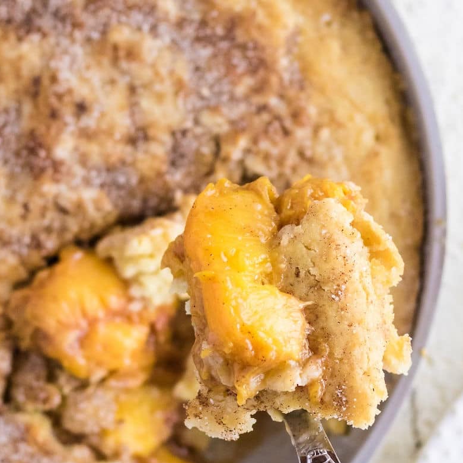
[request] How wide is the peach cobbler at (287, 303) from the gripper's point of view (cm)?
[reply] 6 centimetres, roughly.
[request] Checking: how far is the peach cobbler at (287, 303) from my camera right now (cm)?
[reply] Approximately 30 centimetres.
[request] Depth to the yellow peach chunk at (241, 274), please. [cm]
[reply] That's 30 centimetres.
